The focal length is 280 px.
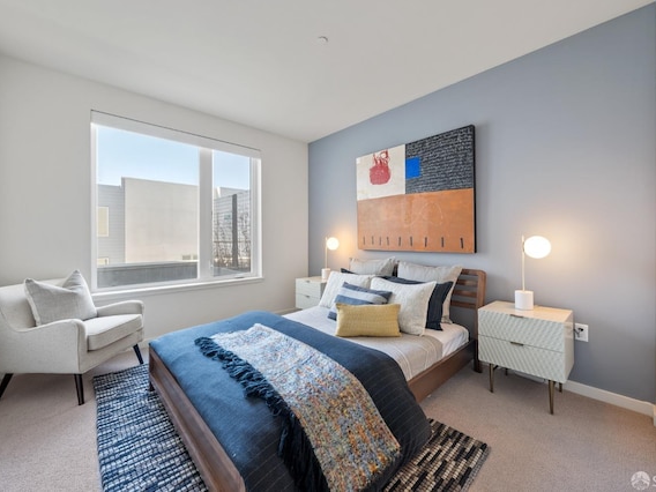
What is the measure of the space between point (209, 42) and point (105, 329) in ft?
7.81

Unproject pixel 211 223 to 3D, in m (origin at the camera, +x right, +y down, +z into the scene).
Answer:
(-1.49, -0.30, 3.74)

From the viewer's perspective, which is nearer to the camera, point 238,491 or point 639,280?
point 238,491

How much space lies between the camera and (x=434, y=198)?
286cm

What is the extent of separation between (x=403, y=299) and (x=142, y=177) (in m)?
3.14

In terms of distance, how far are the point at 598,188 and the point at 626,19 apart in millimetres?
1149

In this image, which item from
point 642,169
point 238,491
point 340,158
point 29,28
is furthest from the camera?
point 340,158

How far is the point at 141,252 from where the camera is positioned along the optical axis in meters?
3.31

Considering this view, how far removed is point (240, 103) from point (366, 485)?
11.5 ft

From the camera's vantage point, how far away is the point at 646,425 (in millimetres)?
1718

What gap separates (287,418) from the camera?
117 centimetres

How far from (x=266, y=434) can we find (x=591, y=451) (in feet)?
6.02

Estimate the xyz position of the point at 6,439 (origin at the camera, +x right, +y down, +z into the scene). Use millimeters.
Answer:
(-1908, 1150, 1776)

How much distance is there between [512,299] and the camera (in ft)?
7.96

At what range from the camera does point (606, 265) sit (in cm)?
197

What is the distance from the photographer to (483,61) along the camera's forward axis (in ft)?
7.88

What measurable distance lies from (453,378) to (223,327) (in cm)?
196

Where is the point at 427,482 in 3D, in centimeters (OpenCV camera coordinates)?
(49, 116, 137)

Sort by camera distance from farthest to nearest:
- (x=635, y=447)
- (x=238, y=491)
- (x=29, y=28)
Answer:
(x=29, y=28), (x=635, y=447), (x=238, y=491)

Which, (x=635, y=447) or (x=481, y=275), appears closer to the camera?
(x=635, y=447)

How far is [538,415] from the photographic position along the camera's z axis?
187cm

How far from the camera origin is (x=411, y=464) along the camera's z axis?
1.49 metres

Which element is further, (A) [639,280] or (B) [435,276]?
(B) [435,276]
